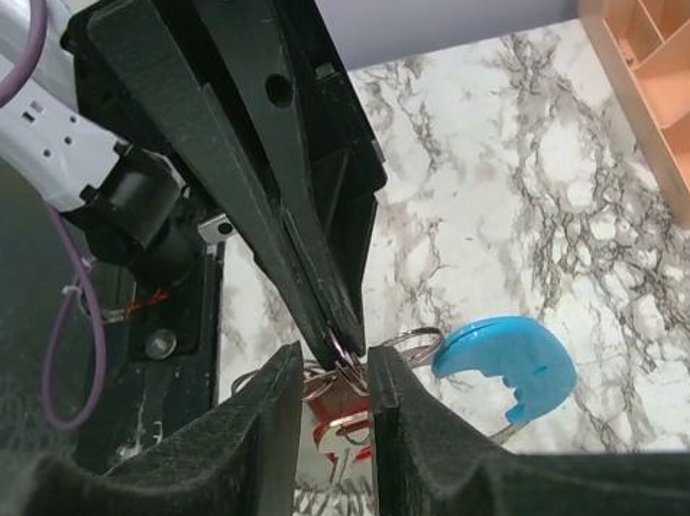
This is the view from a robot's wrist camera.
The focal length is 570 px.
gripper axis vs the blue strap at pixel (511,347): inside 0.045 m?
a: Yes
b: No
b
